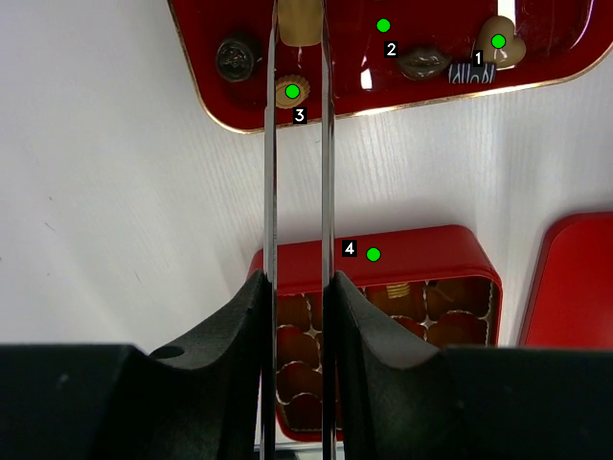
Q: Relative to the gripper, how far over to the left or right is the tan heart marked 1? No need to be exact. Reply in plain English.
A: Just about 11cm right.
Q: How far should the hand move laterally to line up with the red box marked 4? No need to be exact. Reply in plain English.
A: Close to 5cm right.
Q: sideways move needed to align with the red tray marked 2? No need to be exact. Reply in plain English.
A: Probably 5cm right.
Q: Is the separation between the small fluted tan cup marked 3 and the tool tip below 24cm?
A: yes
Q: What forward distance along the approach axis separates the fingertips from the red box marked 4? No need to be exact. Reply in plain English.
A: Around 8cm forward.
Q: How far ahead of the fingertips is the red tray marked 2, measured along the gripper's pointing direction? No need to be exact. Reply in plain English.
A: Around 15cm forward.
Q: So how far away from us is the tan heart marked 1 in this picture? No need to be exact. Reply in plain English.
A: Depth: 21cm.
